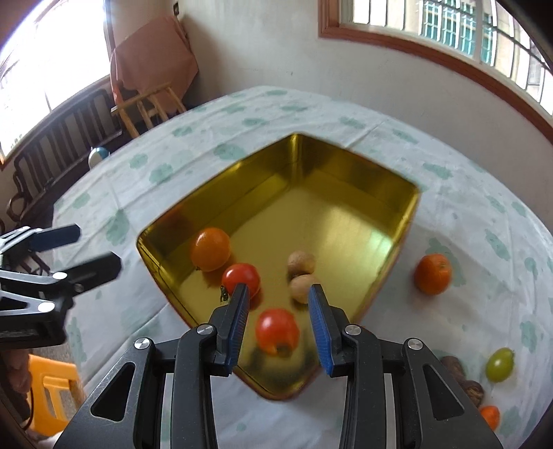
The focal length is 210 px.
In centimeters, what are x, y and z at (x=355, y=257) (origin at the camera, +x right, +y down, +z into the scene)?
(7.6, 2.2, 19.5)

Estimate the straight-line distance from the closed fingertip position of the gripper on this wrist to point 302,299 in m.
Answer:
0.037

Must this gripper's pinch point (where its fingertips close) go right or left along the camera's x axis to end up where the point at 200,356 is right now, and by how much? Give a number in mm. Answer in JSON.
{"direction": "left", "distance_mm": 28}

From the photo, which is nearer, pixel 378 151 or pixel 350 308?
pixel 350 308

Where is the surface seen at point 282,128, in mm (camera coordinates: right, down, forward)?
(11, -203, 372)

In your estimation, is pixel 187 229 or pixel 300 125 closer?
pixel 187 229

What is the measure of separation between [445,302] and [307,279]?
5.89 inches

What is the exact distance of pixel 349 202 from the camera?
0.790ft

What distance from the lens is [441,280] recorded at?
0.144 m

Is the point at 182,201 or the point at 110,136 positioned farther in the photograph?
the point at 110,136

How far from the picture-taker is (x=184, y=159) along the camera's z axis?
0.321m

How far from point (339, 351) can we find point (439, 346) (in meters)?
0.150

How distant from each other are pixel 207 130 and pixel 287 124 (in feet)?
0.544

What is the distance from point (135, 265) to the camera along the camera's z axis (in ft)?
0.646

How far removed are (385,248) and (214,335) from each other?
7.39 inches

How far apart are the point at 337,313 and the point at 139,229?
0.247m

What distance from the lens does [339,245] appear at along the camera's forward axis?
8.05 inches

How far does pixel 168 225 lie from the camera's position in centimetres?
18.2

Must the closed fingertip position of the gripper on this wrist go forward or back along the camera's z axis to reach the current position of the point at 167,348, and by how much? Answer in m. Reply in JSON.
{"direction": "back", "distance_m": 0.060}

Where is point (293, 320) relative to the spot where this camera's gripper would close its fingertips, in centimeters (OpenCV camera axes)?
(1.0, 2.3, 1.0)

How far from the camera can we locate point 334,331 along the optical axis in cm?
7.6

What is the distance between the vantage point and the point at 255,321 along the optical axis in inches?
6.39

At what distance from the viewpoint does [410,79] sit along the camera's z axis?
58.7cm

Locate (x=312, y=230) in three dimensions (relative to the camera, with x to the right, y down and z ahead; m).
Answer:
(0.037, -0.004, 0.218)

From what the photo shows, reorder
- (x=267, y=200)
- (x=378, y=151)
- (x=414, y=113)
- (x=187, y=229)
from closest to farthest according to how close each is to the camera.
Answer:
(x=187, y=229), (x=267, y=200), (x=378, y=151), (x=414, y=113)

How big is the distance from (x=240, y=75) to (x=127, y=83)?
1107 millimetres

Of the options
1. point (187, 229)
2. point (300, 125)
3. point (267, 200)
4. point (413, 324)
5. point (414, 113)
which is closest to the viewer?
point (413, 324)
